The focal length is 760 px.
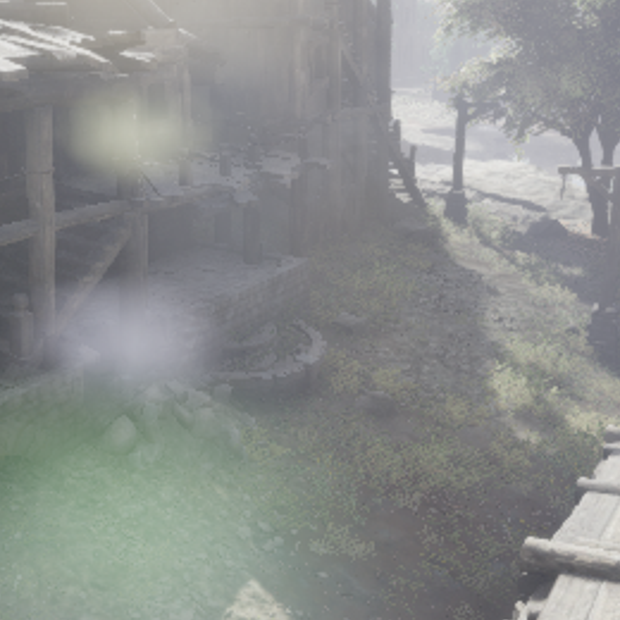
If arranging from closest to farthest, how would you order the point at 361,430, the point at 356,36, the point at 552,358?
1. the point at 361,430
2. the point at 552,358
3. the point at 356,36

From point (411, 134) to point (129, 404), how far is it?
2266 inches

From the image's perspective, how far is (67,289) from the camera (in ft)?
42.1

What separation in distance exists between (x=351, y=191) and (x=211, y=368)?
459 inches

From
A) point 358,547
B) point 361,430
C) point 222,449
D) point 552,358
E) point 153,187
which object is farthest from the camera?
point 552,358

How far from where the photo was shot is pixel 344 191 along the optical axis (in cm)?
2526

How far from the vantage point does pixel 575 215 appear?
38.6m

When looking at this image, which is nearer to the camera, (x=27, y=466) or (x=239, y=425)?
(x=27, y=466)

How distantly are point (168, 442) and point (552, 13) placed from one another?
904 inches

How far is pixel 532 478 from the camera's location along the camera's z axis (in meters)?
15.7

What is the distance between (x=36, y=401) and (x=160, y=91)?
8976 mm

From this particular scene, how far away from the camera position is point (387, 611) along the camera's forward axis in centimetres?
1178

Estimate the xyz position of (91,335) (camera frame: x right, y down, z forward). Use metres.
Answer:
(-4.21, 0.48, 14.29)

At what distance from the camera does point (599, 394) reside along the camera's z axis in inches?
768

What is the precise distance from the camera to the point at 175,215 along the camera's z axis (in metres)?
19.1

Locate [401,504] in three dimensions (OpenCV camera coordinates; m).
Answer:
(1.35, 3.15, 13.85)

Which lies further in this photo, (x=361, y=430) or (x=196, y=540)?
(x=361, y=430)

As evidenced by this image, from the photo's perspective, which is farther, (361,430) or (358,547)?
(361,430)

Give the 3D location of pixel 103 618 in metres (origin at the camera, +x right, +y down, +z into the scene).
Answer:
(-2.72, 3.97, 10.01)

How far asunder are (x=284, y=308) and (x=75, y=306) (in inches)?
250

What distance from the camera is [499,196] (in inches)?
1543

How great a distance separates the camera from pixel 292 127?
72.2 feet

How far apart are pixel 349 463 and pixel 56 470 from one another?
5301 mm
